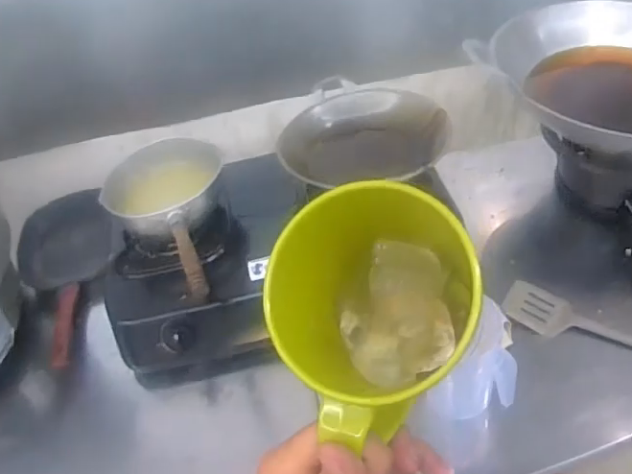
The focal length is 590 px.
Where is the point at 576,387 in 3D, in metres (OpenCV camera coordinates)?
(0.421, 0.269, 0.908)

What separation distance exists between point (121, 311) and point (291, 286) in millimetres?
733

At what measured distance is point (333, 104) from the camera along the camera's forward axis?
1.059m

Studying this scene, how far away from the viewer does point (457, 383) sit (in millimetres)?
755

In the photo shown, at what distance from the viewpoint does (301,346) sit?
0.235m

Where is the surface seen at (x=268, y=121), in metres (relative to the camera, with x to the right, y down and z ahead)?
(-0.117, -0.269, 1.392)

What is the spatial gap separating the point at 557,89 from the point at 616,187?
21.4 cm

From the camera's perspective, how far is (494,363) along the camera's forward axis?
2.201 feet

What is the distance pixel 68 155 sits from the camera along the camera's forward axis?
135.7 cm

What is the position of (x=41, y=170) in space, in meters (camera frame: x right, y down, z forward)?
(-0.666, -0.124, 1.299)

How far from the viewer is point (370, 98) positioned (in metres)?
1.008

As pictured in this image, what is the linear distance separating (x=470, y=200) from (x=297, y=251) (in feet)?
2.993

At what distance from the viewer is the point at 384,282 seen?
0.258 meters

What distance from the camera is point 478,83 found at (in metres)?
1.403

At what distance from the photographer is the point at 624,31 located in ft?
3.037

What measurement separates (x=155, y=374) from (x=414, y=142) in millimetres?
564
